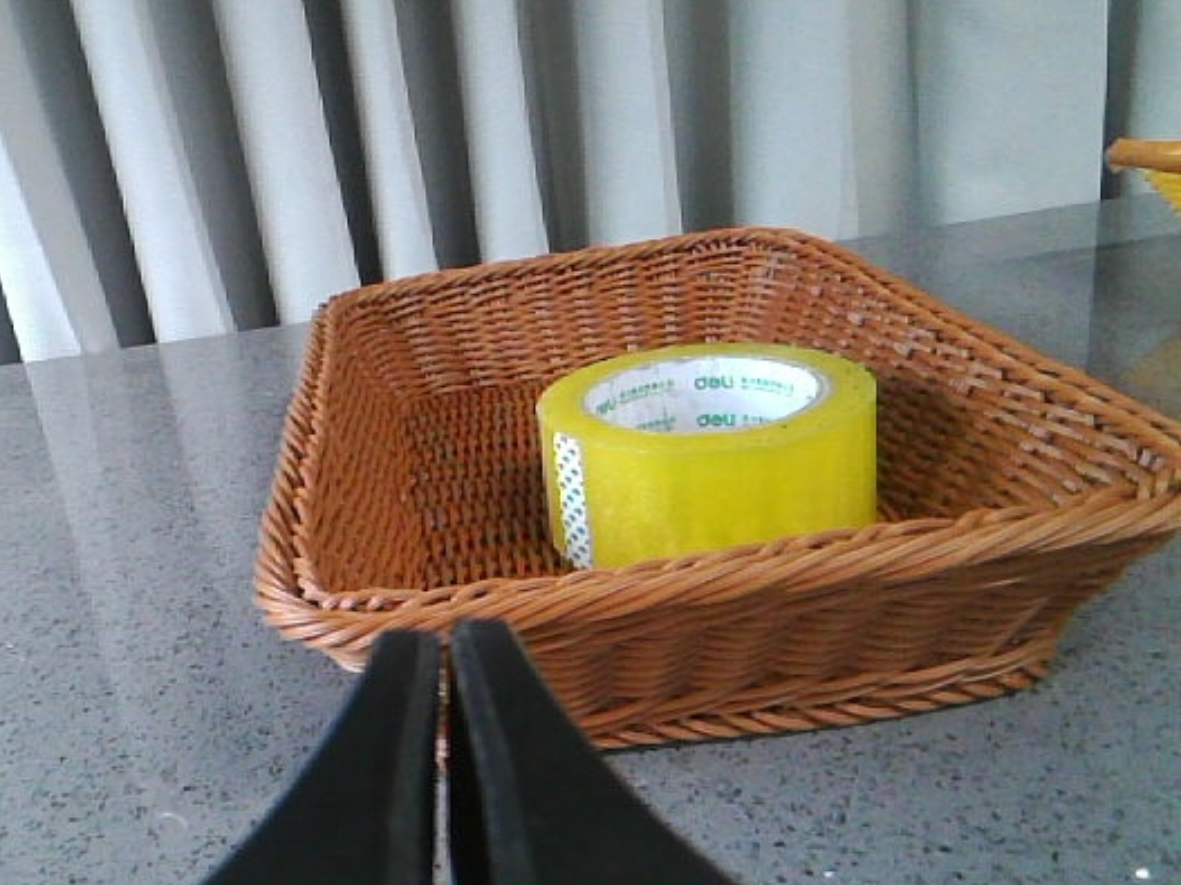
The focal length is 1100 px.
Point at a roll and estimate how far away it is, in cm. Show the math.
Position in the image: (684, 446)
Edge pixels: (545, 472), (875, 420)
Apparent size = sqrt((875 - 545)**2 + (472 - 420)**2) = 334 px
True size ~ 10.4 cm
Depth = focal length * true size / apparent size = 1100 * 10.4 / 334 = 34.3 cm
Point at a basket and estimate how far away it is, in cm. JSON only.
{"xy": [1029, 478], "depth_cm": 32.9}
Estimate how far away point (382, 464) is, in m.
0.430
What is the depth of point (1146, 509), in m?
0.255
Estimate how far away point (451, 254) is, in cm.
78.7
